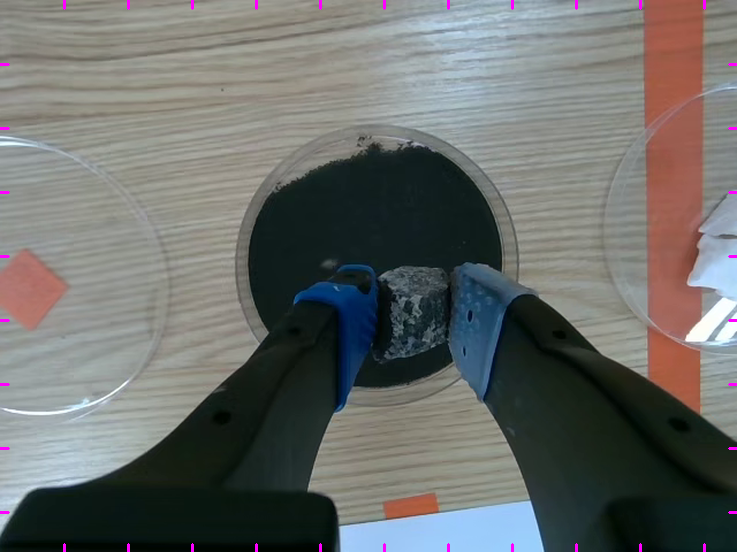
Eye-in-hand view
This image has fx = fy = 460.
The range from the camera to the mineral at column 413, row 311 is 14 cm.
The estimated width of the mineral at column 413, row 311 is 2 cm.
